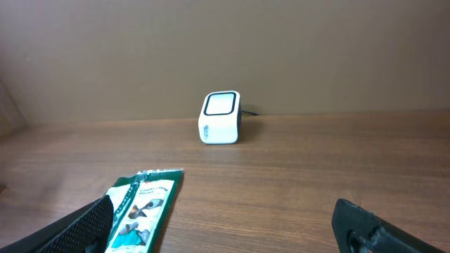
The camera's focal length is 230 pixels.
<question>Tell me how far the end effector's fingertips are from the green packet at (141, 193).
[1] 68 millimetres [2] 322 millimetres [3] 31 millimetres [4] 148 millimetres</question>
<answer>[2]</answer>
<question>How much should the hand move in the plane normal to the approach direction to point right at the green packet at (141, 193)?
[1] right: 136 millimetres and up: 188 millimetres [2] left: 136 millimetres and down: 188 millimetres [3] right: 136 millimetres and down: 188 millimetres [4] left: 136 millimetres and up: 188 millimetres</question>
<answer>[2]</answer>
